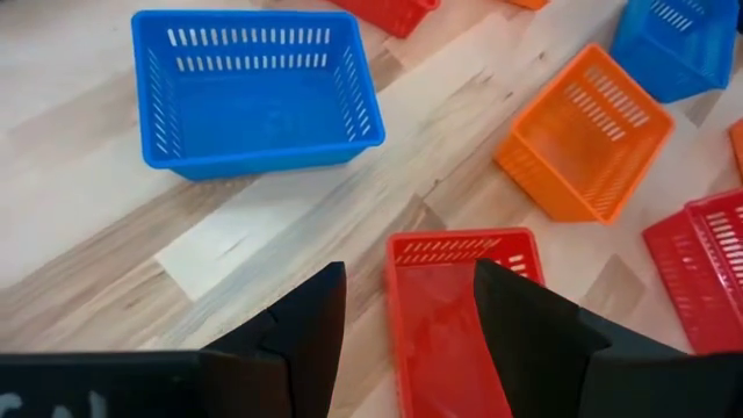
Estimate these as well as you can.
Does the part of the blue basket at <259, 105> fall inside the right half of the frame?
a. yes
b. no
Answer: b
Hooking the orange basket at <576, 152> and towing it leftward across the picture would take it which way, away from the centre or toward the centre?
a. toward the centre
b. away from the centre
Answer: a
